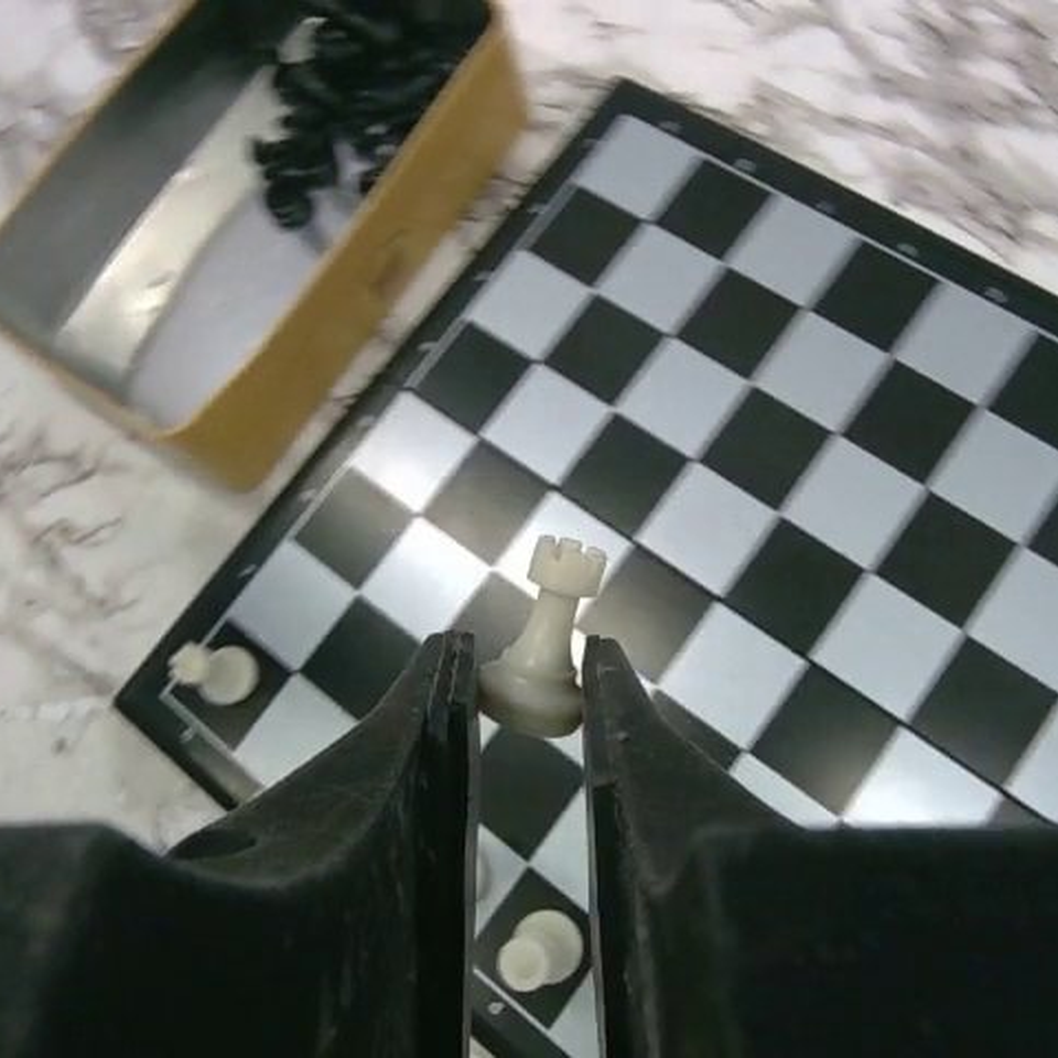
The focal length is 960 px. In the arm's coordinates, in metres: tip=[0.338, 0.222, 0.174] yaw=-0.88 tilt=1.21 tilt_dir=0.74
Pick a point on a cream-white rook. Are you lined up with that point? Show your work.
Cream-white rook: at (547, 629)
Spot straight below the gripper: (533, 656)
Error right in the image ≈ 0.004 m
Error up in the image ≈ 0.002 m
Image right, in the arm's axes = (cos(yaw), sin(yaw)) = (cos(-0.88), sin(-0.88)) = (0.637, -0.771)
Image up, in the arm's axes = (-sin(yaw), cos(yaw)) = (0.771, 0.637)
Move = error right × image right + error up × image up = 0.004 × (0.637, -0.771) + 0.002 × (0.771, 0.637) = (0.004, -0.002) m
New position = tip + move = (0.338, 0.222) + (0.004, -0.002) = (0.342, 0.220) m
Length of the move = √(0.004² + (-0.002)²) = 0.004 m
Lined up (within 0.02 m)? 0.004 < 0.02, so yes
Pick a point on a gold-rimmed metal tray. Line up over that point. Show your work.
Gold-rimmed metal tray: at (333, 333)
Spot straight below the gripper: (533, 656)
Error right in the image ≈ -0.093 m
Error up in the image ≈ 0.143 m
Image right, in the arm's axes = (cos(yaw), sin(yaw)) = (cos(-0.88), sin(-0.88)) = (0.637, -0.771)
Image up, in the arm's axes = (-sin(yaw), cos(yaw)) = (0.771, 0.637)
Move = error right × image right + error up × image up = -0.093 × (0.637, -0.771) + 0.143 × (0.771, 0.637) = (0.051, 0.163) m
New position = tip + move = (0.338, 0.222) + (0.051, 0.163) = (0.389, 0.385) m
Length of the move = √(0.051² + 0.163²) = 0.171 m
Lined up already (within 0.02 m)? 0.171 ≥ 0.02, so no
